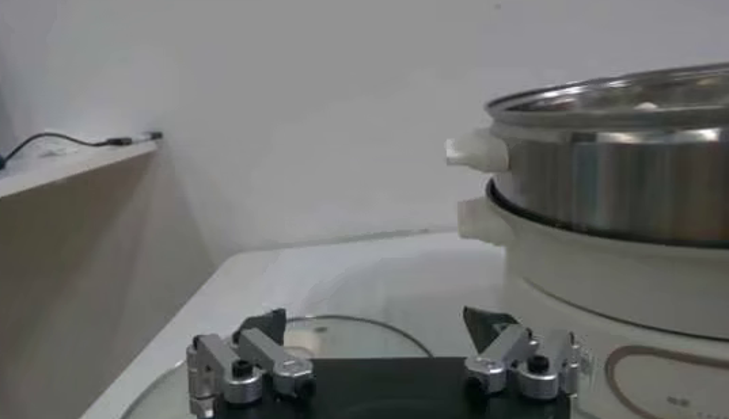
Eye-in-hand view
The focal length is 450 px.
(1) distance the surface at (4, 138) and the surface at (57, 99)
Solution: About 13.1 cm
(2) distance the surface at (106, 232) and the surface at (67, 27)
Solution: About 33.9 cm
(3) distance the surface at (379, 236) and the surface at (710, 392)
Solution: About 51.6 cm
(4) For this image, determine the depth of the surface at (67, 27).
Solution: About 68.3 cm
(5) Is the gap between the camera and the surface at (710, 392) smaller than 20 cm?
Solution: Nope
